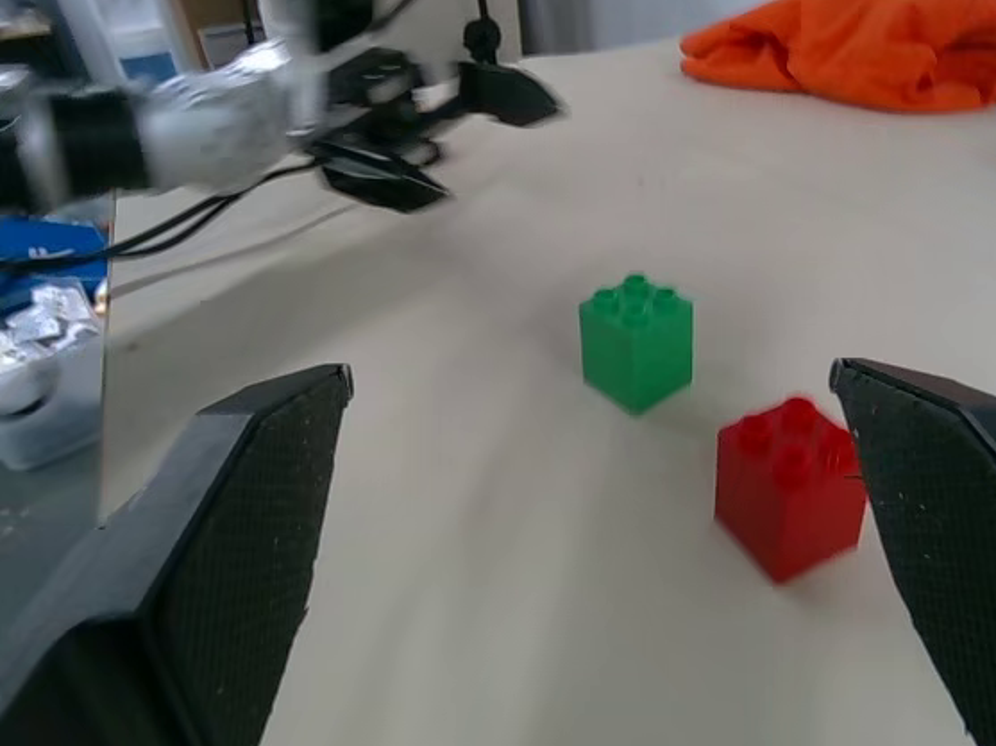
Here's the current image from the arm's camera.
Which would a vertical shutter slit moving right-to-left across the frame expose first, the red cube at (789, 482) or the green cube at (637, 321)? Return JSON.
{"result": "the red cube"}

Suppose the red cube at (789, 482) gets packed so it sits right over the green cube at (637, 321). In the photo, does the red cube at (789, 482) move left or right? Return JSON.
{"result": "left"}

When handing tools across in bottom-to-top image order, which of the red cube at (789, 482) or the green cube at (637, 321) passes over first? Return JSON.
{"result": "the red cube"}

